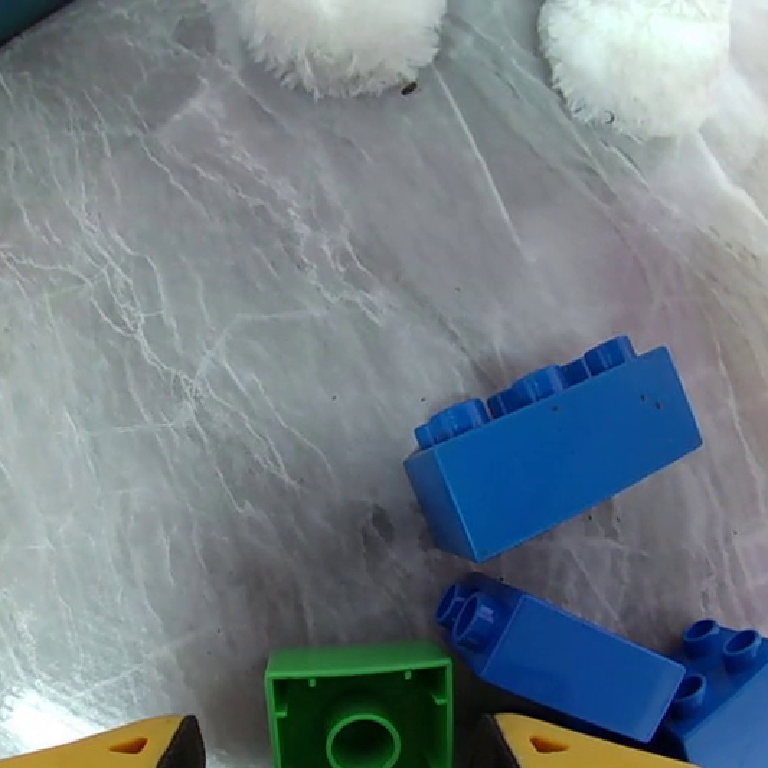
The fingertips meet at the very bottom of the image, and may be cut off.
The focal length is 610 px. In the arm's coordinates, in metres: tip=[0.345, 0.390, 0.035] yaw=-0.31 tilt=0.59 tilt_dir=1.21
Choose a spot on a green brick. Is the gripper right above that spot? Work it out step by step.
Green brick: at (363, 706)
Where the gripper would land: (345, 734)
Gap right in the picture ≈ 0.003 m
Gap up in the picture ≈ 0.005 m
Picture right, in the arm's axes = (cos(yaw), sin(yaw)) = (cos(-0.31), sin(-0.31)) = (0.952, -0.305)
Picture up, in the arm's axes = (-sin(yaw), cos(yaw)) = (0.305, 0.952)
Move = gap right × picture right + gap up × picture up = 0.003 × (0.952, -0.305) + 0.005 × (0.305, 0.952) = (0.004, 0.004) m
Goal = tip + move = (0.345, 0.390) + (0.004, 0.004) = (0.349, 0.394) m
Length of the move = √(0.004² + 0.004²) = 0.006 m
Lined up (within 0.02 m)? 0.006 < 0.02, so yes
